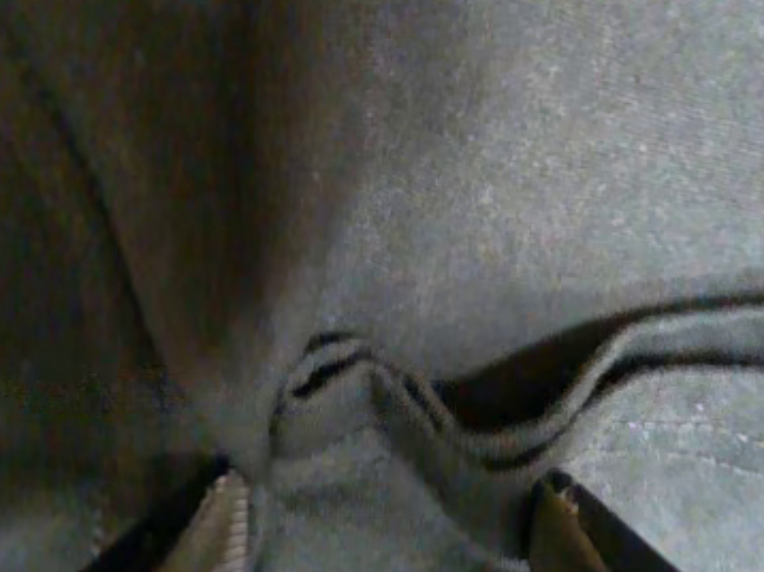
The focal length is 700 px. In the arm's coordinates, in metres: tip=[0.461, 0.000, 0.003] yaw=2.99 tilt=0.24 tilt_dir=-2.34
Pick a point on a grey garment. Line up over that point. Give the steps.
Grey garment: at (491, 116)
Spot straight below the gripper: (380, 474)
Error right in the picture ≈ 0.014 m
Error up in the picture ≈ 0.051 m
Picture right, in the arm's axes = (cos(yaw), sin(yaw)) = (cos(2.99), sin(2.99)) = (-0.989, 0.151)
Picture up, in the arm's axes = (-sin(yaw), cos(yaw)) = (-0.151, -0.989)
Move = error right × picture right + error up × picture up = 0.014 × (-0.989, 0.151) + 0.051 × (-0.151, -0.989) = (-0.022, -0.048) m
New position = tip + move = (0.461, 0.000) + (-0.022, -0.048) = (0.439, -0.048) m
Length of the move = √((-0.022)² + (-0.048)²) = 0.053 m
Lined up before the move (within 0.02 m)? 0.053 ≥ 0.02, so no
